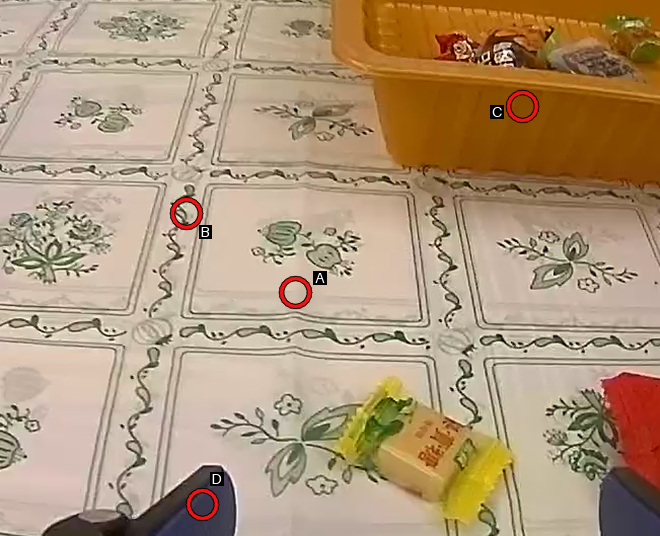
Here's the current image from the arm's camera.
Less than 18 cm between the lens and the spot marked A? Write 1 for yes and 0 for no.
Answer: 0
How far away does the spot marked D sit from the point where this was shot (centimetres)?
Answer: 12.3
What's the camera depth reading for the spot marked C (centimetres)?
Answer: 28.1
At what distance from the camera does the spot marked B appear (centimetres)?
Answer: 29.3
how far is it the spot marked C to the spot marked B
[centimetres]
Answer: 13.7
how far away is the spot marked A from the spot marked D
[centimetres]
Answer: 14.5
